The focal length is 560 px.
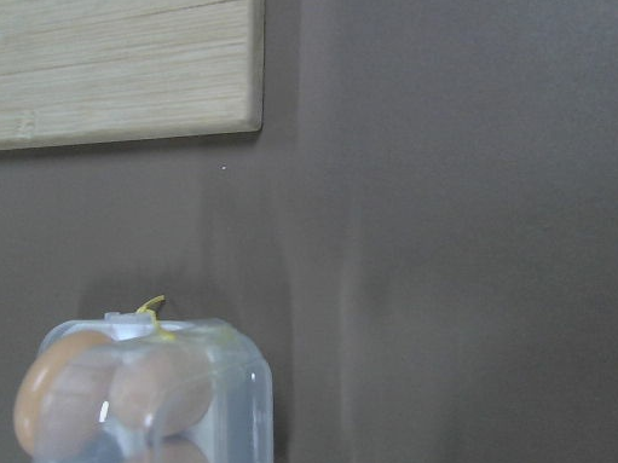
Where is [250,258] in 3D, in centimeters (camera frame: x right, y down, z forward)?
(-3.0, 1.4, 28.7)

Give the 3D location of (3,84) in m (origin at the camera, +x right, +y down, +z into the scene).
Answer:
(-0.183, -0.088, 0.330)

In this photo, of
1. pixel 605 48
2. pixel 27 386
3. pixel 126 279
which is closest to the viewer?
pixel 605 48

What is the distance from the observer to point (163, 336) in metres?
0.259

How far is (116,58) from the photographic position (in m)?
0.302

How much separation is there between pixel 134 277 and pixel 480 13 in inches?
8.77

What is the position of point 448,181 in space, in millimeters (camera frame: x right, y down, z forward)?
(63, -23, 254)

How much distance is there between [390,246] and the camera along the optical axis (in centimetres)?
26.2

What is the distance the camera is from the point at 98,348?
0.854 feet

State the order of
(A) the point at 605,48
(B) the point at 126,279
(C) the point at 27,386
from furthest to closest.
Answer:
(B) the point at 126,279
(C) the point at 27,386
(A) the point at 605,48

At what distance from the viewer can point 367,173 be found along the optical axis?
26.7cm

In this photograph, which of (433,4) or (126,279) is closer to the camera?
(433,4)

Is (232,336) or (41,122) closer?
(232,336)

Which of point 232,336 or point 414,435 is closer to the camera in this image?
point 414,435

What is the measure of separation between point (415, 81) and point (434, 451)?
0.168 m

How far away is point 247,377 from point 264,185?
0.314 ft

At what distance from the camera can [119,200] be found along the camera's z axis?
317 mm

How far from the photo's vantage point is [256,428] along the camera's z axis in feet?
0.917

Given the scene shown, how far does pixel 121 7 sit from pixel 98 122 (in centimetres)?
6.4

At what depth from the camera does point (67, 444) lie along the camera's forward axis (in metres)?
0.252

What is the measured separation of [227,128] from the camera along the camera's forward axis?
0.282 metres

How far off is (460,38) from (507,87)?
0.106 feet

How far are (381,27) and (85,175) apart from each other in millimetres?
189
